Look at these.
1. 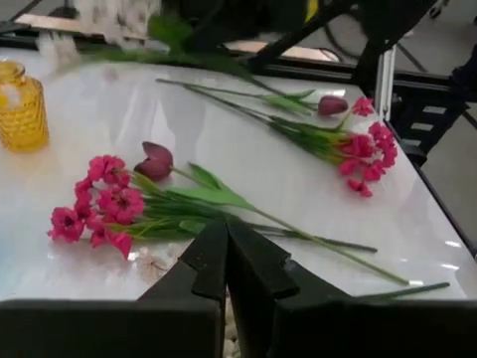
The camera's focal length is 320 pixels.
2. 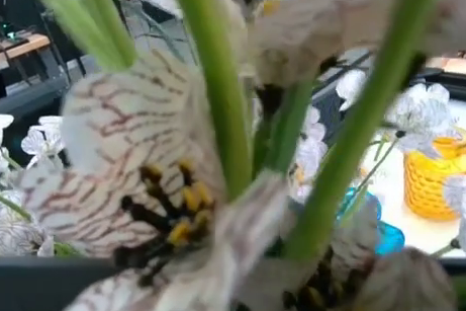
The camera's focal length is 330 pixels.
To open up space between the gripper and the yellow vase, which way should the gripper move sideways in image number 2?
Left
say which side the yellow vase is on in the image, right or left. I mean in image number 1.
Left
